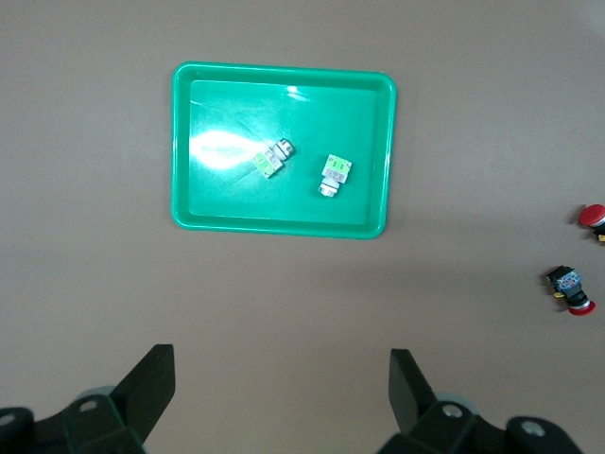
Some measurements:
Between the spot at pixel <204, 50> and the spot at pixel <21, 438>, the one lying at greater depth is the spot at pixel <204, 50>.
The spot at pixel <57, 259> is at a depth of 607 mm.
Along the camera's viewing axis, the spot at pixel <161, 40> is 558 mm out.
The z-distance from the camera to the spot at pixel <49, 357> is 632 mm.
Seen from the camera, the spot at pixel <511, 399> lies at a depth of 653 mm.
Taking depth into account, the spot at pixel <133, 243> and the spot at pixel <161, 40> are 323 mm apart.
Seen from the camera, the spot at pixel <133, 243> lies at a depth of 604 mm.
